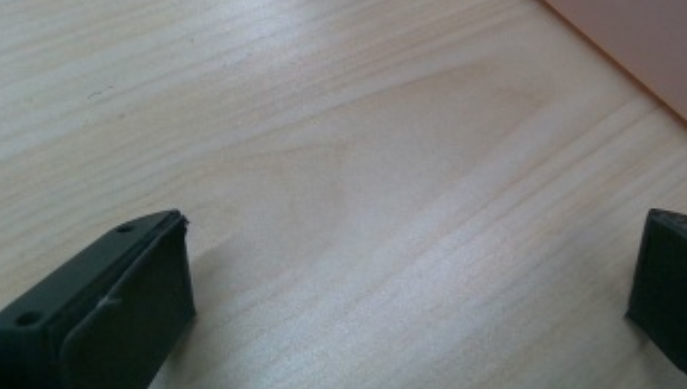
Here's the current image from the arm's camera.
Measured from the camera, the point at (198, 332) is 0.097 m away.
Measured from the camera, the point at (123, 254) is 0.071 m away.
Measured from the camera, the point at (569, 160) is 0.113 m away.
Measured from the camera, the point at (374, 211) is 0.108 m away.
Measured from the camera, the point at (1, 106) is 0.125 m away.
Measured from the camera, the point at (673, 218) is 0.077 m away.
